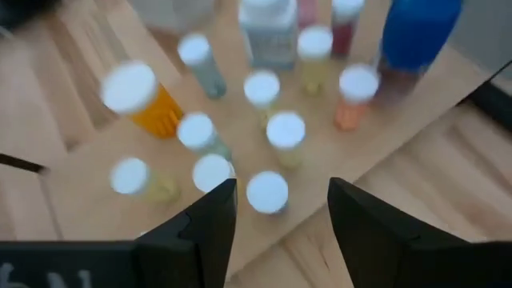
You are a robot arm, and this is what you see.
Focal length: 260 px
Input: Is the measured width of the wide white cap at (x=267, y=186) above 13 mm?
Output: yes
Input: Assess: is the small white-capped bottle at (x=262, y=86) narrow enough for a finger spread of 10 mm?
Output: no
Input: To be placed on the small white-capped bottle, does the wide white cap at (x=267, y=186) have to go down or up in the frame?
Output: up
